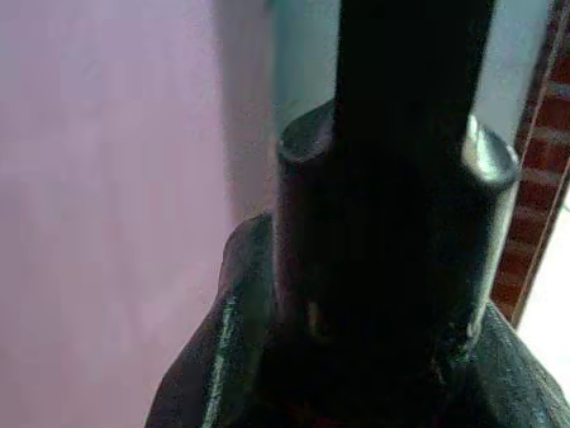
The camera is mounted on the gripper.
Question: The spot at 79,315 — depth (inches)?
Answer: 13.5 inches from the camera.

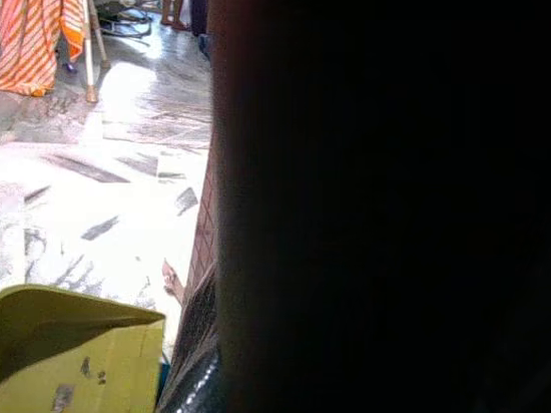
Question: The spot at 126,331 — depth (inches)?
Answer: 25.7 inches from the camera.

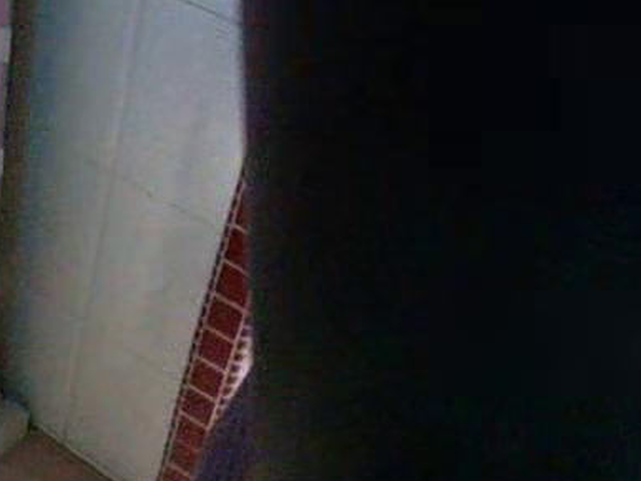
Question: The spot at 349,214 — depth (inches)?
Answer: 2.5 inches from the camera.

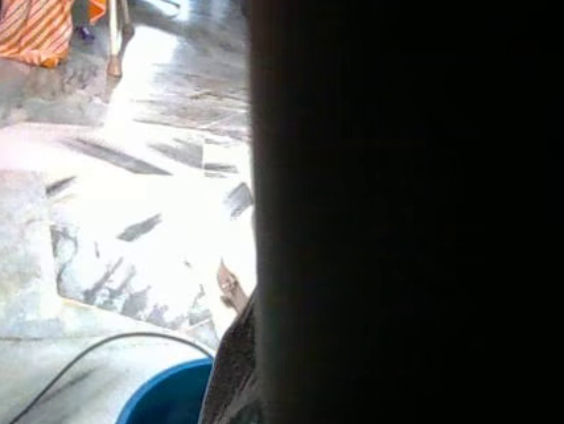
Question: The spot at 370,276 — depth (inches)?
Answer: 2.5 inches from the camera.

